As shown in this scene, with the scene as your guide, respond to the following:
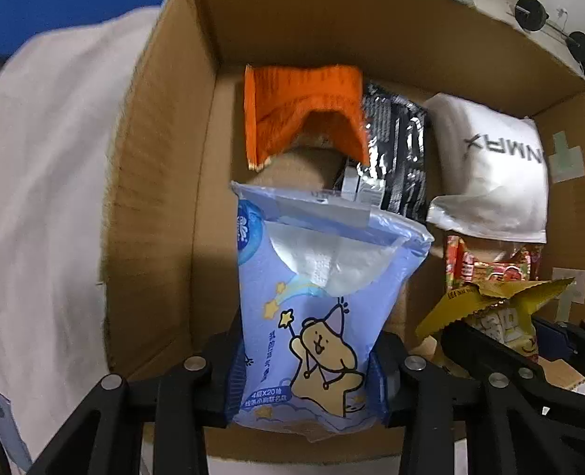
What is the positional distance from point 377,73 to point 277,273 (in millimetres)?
201

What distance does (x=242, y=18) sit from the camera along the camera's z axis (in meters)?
0.151

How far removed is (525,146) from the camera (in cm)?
15.6

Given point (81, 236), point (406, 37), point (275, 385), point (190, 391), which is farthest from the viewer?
point (81, 236)

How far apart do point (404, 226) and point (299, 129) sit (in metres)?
0.111

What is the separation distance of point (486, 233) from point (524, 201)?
4.0 cm

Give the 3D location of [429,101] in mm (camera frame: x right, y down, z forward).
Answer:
(107, -106, 190)

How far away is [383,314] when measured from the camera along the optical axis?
87mm

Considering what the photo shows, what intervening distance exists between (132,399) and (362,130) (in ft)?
0.581

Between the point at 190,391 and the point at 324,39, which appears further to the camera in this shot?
the point at 324,39

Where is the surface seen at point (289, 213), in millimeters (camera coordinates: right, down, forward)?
(-1, -7, 88)

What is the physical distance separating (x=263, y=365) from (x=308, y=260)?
41mm

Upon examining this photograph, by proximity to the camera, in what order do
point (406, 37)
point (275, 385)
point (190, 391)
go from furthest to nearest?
point (406, 37), point (275, 385), point (190, 391)

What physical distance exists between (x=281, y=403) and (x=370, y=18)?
216mm

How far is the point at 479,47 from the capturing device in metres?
0.142

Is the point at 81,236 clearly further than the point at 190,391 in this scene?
Yes

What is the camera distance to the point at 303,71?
17.0 cm

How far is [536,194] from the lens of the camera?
6.23 inches

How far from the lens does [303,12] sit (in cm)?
14.4

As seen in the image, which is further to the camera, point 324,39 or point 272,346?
point 324,39

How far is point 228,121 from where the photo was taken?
0.204 metres

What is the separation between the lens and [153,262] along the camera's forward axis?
0.138m

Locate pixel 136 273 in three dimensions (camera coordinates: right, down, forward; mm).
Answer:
(-73, 17, 121)
